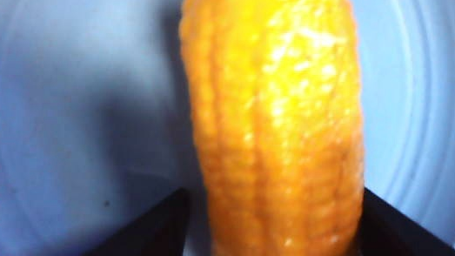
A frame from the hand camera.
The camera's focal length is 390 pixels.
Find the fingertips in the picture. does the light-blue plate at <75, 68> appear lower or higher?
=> Higher
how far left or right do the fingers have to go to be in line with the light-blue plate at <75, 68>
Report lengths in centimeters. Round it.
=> Left by 6 centimeters
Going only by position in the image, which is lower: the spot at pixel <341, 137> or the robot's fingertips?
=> The robot's fingertips
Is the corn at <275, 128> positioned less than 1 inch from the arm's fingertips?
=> No
